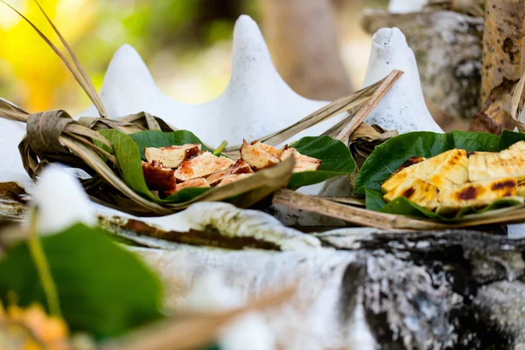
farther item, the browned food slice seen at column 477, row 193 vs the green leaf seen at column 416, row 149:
the green leaf
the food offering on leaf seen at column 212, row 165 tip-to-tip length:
0.175 m
